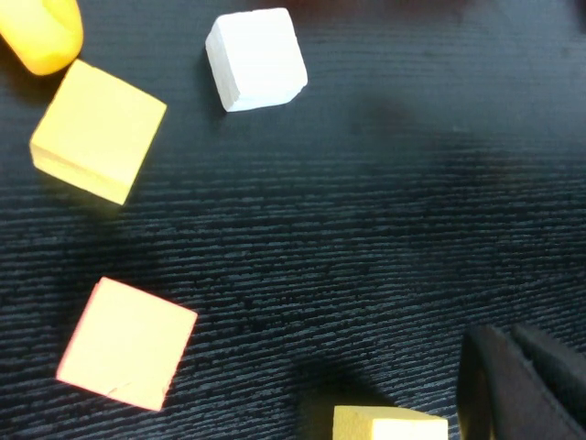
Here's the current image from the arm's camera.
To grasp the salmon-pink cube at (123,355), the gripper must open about 37 millimeters.
